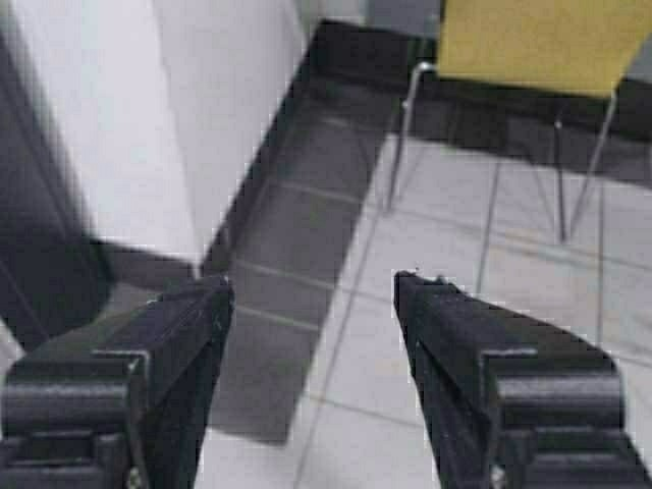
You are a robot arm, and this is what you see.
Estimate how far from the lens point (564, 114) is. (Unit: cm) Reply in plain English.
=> Along the camera's viewing axis, point (564, 114) is 185cm out.
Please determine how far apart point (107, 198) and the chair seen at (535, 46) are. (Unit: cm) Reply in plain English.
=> The straight-line distance between point (107, 198) and the chair seen at (535, 46) is 85cm.
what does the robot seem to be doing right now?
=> it's hard to say, since the gripper is open and empty and just pointing out over a tiled floor.
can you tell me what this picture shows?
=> a slightly blurry view past two black gripper fingers of a floor with light and dark tiles, with a white wall or panel on the left and something yellowish on metal legs at the top right.
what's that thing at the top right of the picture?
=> it looks like a piece of furniture with a yellowish panel and thin metal legs, maybe a chair.
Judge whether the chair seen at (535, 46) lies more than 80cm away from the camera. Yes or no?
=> yes
